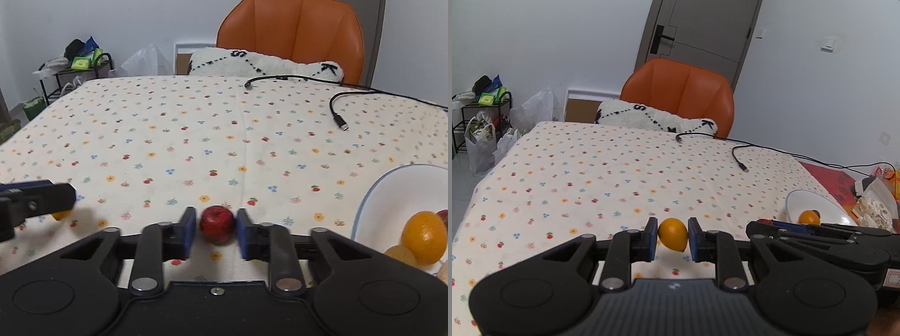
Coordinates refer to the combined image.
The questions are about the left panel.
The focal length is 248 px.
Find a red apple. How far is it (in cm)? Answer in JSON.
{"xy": [216, 223], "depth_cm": 15.0}
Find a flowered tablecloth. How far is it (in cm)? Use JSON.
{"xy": [176, 134], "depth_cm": 26.7}
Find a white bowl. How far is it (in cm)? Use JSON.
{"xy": [371, 197], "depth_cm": 13.6}
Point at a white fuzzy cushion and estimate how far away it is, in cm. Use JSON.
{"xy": [262, 63], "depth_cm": 69.1}
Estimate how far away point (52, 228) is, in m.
0.162
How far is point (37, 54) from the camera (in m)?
1.636
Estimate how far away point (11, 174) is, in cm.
21.0
